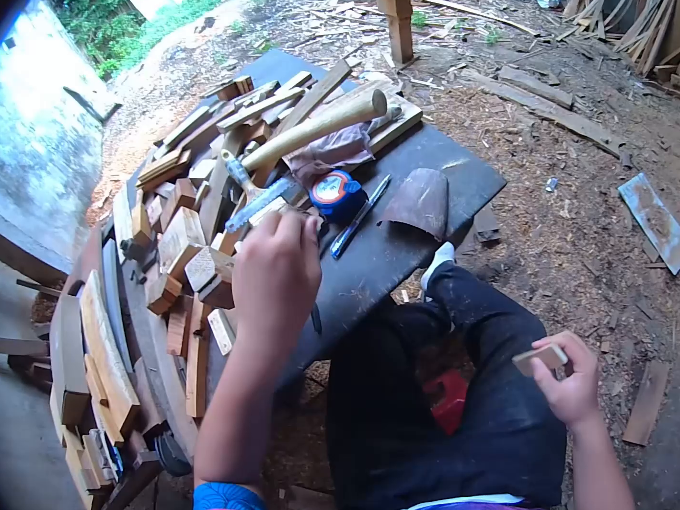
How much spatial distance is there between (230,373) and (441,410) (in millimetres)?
470

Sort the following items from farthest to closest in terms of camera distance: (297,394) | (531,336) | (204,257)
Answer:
(297,394), (531,336), (204,257)

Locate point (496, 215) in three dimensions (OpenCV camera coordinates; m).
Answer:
(0.637, -0.170, 1.084)

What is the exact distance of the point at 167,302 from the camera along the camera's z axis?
0.386m

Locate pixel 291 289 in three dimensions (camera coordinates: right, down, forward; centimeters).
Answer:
(-4.1, 2.9, 24.7)

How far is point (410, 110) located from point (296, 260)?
31.5 centimetres

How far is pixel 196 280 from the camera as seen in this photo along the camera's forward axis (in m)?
0.283

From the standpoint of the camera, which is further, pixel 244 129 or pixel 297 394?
pixel 297 394

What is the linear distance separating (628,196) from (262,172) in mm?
1636

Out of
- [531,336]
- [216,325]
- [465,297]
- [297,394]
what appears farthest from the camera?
[297,394]

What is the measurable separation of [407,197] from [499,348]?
0.369 metres

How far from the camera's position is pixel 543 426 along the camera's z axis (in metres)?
0.345

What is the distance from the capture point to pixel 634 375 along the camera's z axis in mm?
657

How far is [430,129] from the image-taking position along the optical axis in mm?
416

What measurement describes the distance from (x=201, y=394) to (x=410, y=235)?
366 mm

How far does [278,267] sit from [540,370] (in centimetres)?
31.2

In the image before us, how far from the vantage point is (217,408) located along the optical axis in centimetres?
25.5

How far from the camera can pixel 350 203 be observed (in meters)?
0.373

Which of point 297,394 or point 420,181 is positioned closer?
point 420,181

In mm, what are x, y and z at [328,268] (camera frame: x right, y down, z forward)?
(-15, 17, 377)

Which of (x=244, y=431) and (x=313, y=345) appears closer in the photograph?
(x=244, y=431)

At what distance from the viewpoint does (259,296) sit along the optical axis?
241mm

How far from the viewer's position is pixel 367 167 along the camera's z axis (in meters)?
0.417
